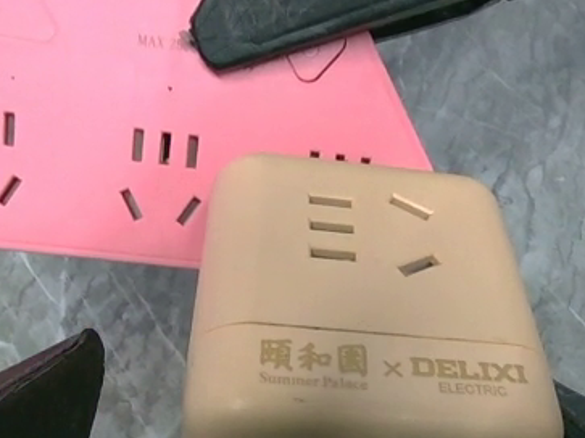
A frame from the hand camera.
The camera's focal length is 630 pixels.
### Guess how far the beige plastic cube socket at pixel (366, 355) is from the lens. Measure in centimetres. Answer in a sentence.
Along the camera's viewing axis, the beige plastic cube socket at pixel (366, 355) is 9 centimetres out.

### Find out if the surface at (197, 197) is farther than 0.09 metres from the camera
Yes

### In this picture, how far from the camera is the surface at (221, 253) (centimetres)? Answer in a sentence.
The distance between the lens and the surface at (221, 253) is 10 centimetres.

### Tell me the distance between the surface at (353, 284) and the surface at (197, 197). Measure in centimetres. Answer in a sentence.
The estimated distance from the surface at (197, 197) to the surface at (353, 284) is 6 centimetres.

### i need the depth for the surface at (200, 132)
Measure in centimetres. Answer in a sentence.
Looking through the camera, the surface at (200, 132) is about 15 centimetres away.

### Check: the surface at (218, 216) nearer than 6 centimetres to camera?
No

